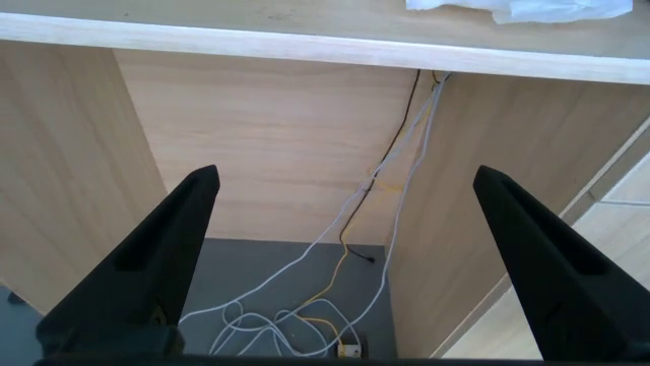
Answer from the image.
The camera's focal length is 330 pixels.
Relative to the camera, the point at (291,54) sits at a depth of 0.266 m.
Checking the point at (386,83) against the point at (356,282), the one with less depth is the point at (386,83).
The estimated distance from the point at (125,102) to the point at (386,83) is 0.598 m.
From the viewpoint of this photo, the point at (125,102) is 0.776 m away.
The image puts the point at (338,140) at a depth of 0.881 m.
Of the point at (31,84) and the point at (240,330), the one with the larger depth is the point at (240,330).
